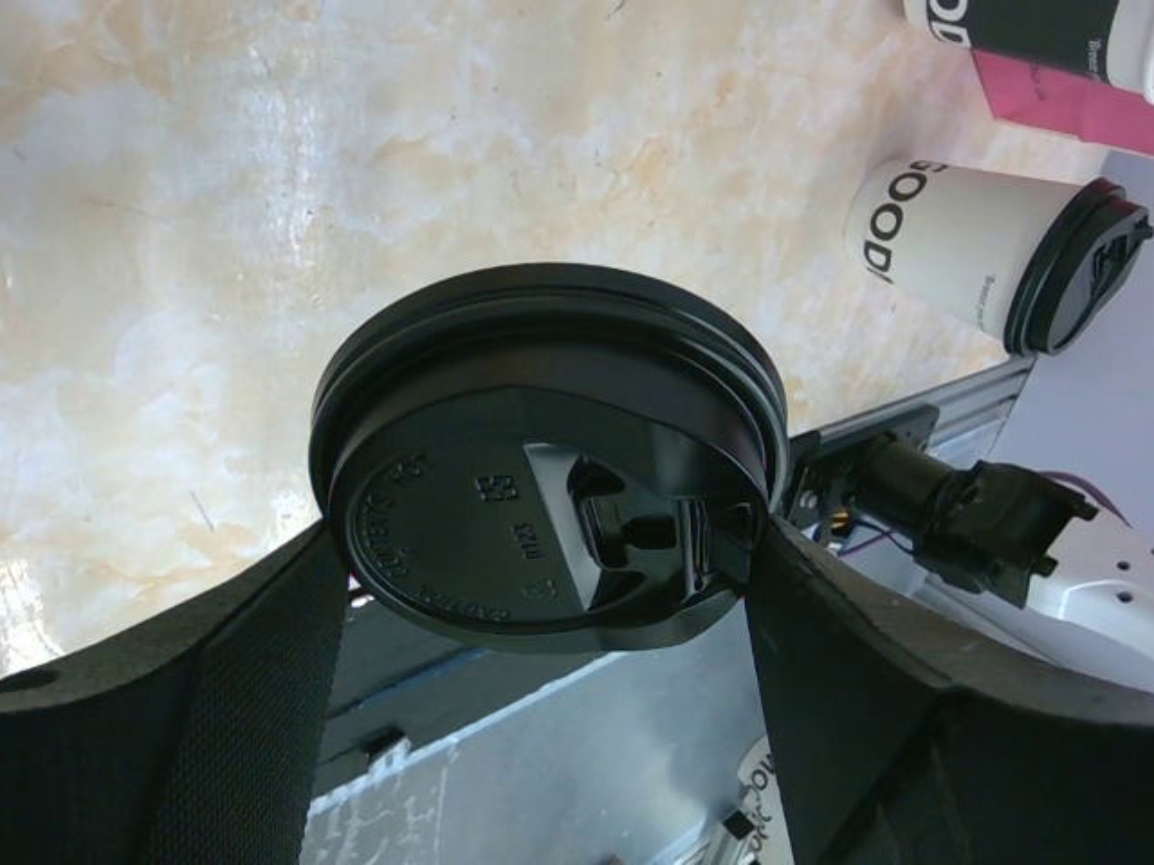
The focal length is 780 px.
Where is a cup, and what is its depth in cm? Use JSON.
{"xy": [1010, 247], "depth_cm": 36.4}
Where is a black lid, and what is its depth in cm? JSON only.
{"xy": [1100, 229], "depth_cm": 35.0}
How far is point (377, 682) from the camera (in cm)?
36.6
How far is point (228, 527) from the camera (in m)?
0.275
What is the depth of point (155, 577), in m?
0.266
